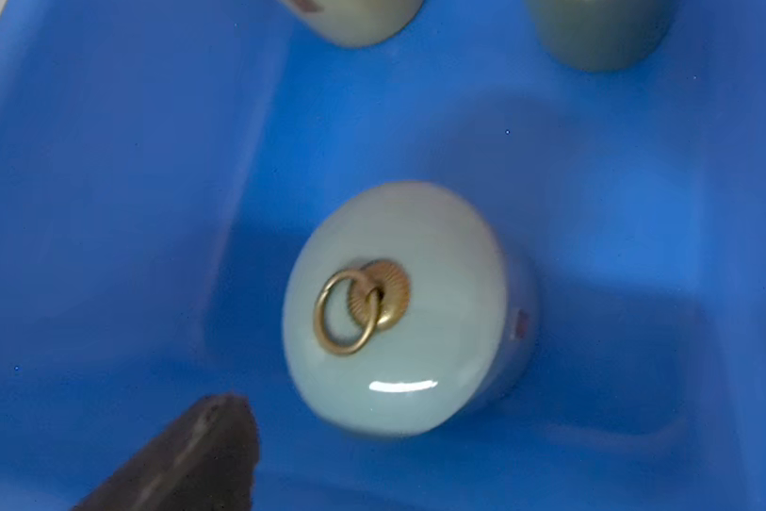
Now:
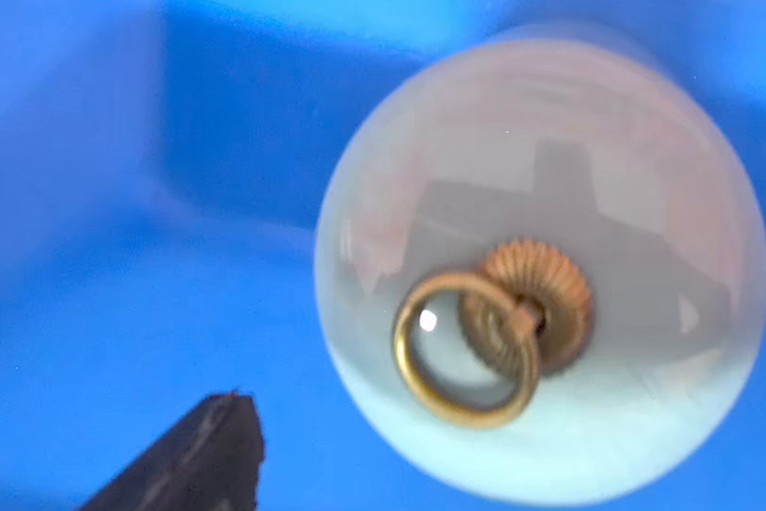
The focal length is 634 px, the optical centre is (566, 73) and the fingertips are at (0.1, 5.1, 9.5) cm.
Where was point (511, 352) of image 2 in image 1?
[365, 314]
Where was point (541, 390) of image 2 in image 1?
[380, 342]
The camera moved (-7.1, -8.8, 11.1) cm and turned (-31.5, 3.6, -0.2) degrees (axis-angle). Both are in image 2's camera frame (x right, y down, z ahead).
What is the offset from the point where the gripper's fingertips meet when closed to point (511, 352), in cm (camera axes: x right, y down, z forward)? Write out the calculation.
Same point in image 1: (365, 314)
Lens distortion: small
Without the rotation = (365, 314) rotated by (31.5, -3.6, 0.2) degrees = (330, -46)
Disparity in y = -46 - 352 = -398 px
Pixels from centre = -46 - 73 = -119 px
Depth = (focal length · move down - pixels from centre · move ahead) / disparity = (634 · (-8.8) - (-119) · 11.1) / (-398) = (-5579.2 - (-1320.9)) / (-398) = -4258.3 / (-398) = 10.7 cm
Right of the camera ≈ -0.9 cm
Down from the camera ≈ 4.4 cm
Offset = (right, down, depth) - fingertips = (-0.9, 4.4, 10.7) - (0.1, 5.1, 9.5) = (-1.0, -0.7, 1.2) cm
Between the fingers? maybe
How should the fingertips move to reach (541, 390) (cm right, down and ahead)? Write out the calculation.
Same point in image 1: (380, 342)
Lens distortion: small
Without the rotation = (380, 342) rotated by (31.5, -3.6, 0.2) degrees = (349, -21)
Disparity in y = -21 - 390 = -411 px
Pixels from centre = -21 - 73 = -94 px
Depth = (focal length · move down - pixels from centre · move ahead) / disparity = (634 · (-8.8) - (-94) · 11.1) / (-411) = (-5579.2 - (-1043.4)) / (-411) = -4535.8 / (-411) = 11.0 cm
Right of the camera ≈ -0.4 cm
Down from the camera ≈ 5.1 cm
Offset = (right, down, depth) - fingertips = (-0.4, 5.1, 11.0) - (0.1, 5.1, 9.5) = (-0.5, 0.0, 1.5) cm
Between the fingers? maybe
